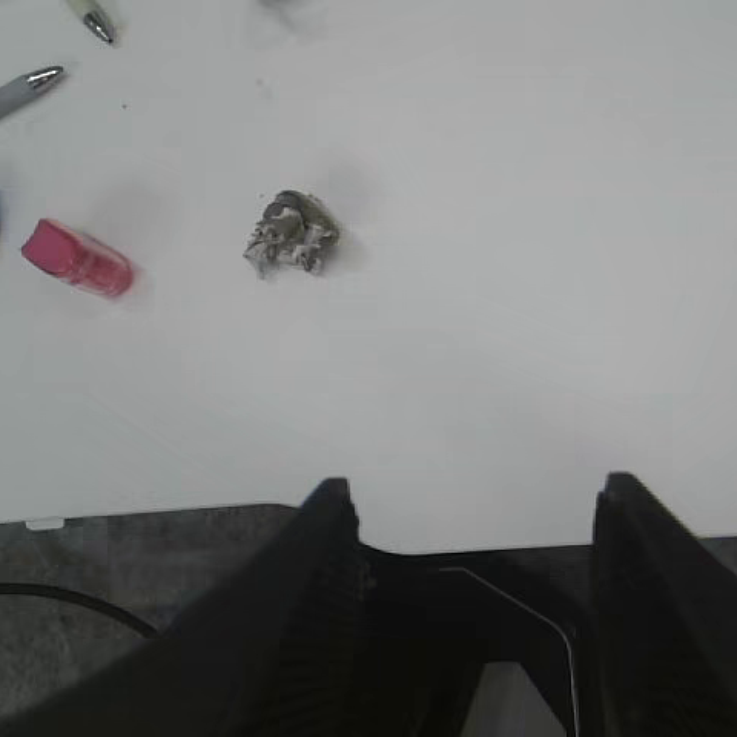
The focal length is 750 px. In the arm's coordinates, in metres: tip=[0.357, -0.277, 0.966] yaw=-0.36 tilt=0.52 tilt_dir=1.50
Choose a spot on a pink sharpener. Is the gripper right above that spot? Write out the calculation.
Pink sharpener: pixel (82, 258)
Spot straight below the gripper: (539, 435)
Error right in the image ≈ -0.185 m
Error up in the image ≈ 0.075 m
Image right, in the arm's axes = (cos(yaw), sin(yaw)) = (cos(-0.36), sin(-0.36)) = (0.936, -0.352)
Image up, in the arm's axes = (-sin(yaw), cos(yaw)) = (0.352, 0.936)
Move = error right × image right + error up × image up = -0.185 × (0.936, -0.352) + 0.075 × (0.352, 0.936) = (-0.147, 0.135) m
Target = tip + move = (0.357, -0.277) + (-0.147, 0.135) = (0.210, -0.142) m
Length of the move = √((-0.147)² + 0.135²) = 0.200 m
Lined up (within 0.02 m)? 0.200 ≥ 0.02, so no
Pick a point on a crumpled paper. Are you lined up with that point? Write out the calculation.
Crumpled paper: pixel (294, 231)
Spot straight below the gripper: (539, 435)
Error right in the image ≈ -0.098 m
Error up in the image ≈ 0.085 m
Image right, in the arm's axes = (cos(yaw), sin(yaw)) = (cos(-0.36), sin(-0.36)) = (0.936, -0.352)
Image up, in the arm's axes = (-sin(yaw), cos(yaw)) = (0.352, 0.936)
Move = error right × image right + error up × image up = -0.098 × (0.936, -0.352) + 0.085 × (0.352, 0.936) = (-0.062, 0.114) m
Target = tip + move = (0.357, -0.277) + (-0.062, 0.114) = (0.295, -0.163) m
Length of the move = √((-0.062)² + 0.114²) = 0.130 m
Lined up (within 0.02 m)? 0.130 ≥ 0.02, so no
